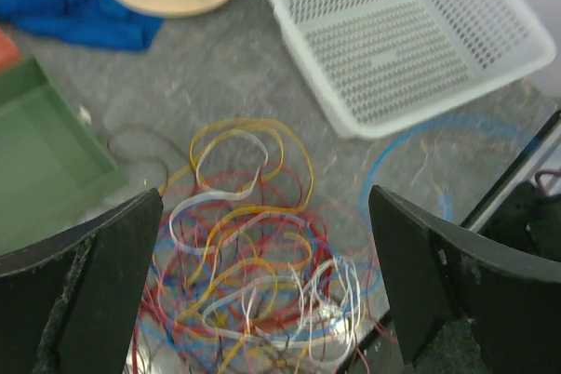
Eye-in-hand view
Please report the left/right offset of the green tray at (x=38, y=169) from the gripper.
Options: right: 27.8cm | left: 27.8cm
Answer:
left: 27.8cm
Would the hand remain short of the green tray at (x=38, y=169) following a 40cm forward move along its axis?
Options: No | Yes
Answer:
No
